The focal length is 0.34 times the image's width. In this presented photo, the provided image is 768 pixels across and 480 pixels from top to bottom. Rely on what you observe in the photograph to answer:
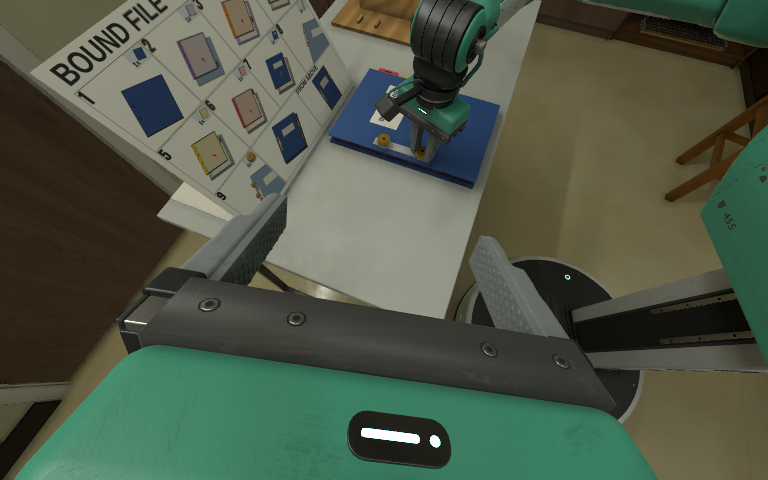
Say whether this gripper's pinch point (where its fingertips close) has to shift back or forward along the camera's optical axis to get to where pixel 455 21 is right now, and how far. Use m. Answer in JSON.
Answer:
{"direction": "forward", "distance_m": 0.147}

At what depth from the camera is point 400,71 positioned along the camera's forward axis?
68.9 cm

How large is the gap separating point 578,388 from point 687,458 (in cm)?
161.5

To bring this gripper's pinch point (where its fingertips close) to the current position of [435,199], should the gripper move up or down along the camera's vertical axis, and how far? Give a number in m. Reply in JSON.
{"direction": "up", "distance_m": 0.072}

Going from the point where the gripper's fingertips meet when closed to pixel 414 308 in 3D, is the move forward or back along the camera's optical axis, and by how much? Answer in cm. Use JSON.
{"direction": "forward", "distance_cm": 29.4}

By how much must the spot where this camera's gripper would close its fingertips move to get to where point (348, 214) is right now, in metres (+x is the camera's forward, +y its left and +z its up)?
(0.362, 0.066, 0.042)

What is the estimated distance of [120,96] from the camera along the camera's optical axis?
1.122 feet

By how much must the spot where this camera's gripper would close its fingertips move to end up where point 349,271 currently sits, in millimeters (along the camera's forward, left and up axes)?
(318, 59, -59)

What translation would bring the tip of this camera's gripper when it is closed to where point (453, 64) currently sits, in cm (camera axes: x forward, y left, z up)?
(17.5, -8.4, 20.6)

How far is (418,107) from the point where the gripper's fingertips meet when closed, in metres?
0.339

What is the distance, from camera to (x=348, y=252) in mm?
497

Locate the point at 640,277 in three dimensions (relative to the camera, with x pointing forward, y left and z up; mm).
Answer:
(1303, -1183, -173)

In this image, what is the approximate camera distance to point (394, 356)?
0.067 m

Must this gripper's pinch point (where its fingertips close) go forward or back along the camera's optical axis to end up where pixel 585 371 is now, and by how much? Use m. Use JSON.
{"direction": "back", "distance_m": 0.089}

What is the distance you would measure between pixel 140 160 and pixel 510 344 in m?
1.380

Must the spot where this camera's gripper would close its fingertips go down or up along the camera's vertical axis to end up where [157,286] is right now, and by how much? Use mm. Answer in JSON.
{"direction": "down", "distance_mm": 19}

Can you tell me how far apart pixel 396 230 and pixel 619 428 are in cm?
45.8

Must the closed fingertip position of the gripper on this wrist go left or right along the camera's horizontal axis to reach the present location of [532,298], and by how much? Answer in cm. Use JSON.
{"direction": "right", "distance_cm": 6.3}

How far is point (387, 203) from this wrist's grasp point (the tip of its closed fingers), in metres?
0.379

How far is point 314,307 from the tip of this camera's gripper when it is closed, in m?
0.095
